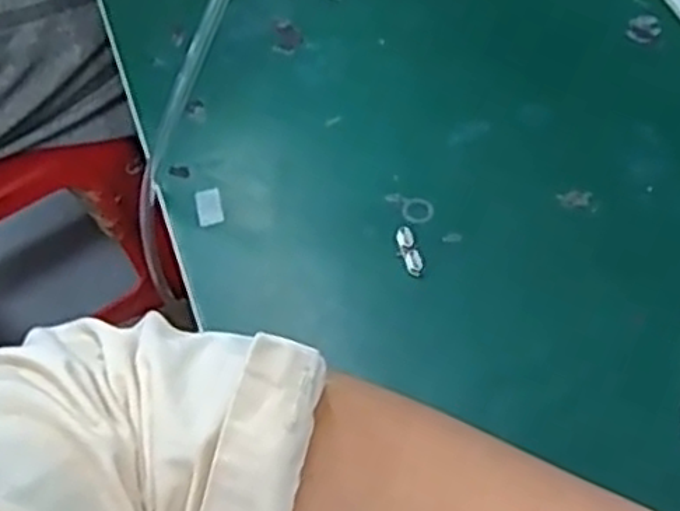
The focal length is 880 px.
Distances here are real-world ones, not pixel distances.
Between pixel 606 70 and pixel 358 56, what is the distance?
0.131 meters

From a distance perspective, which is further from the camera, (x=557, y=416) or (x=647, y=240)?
(x=647, y=240)

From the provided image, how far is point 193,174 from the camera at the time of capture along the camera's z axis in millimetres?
437

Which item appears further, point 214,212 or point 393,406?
point 214,212

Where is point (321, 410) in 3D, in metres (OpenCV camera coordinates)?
(-0.006, 0.050, 0.283)

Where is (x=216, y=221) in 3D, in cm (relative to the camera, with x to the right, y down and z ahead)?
(-5.8, -1.5, 42.0)

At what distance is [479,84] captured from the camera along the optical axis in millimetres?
468

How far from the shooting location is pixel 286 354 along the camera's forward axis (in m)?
0.259

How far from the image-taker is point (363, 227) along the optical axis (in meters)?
0.413

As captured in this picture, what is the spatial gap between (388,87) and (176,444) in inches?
10.12

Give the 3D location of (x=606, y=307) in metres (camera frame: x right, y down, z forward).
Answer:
(0.118, 0.023, 0.386)

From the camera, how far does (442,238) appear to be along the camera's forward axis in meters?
0.408

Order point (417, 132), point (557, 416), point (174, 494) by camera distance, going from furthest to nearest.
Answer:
point (417, 132) → point (557, 416) → point (174, 494)

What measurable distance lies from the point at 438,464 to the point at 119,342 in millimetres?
113

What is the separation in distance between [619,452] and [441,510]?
10.7 centimetres

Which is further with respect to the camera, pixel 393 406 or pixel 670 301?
pixel 670 301

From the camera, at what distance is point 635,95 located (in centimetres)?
45.4

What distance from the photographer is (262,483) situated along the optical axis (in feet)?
0.825

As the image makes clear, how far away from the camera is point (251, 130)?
0.453m

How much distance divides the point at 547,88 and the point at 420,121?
70mm

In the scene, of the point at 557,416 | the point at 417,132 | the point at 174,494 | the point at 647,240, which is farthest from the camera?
the point at 417,132

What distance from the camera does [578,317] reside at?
15.13 inches

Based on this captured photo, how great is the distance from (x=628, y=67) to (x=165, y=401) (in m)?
0.317
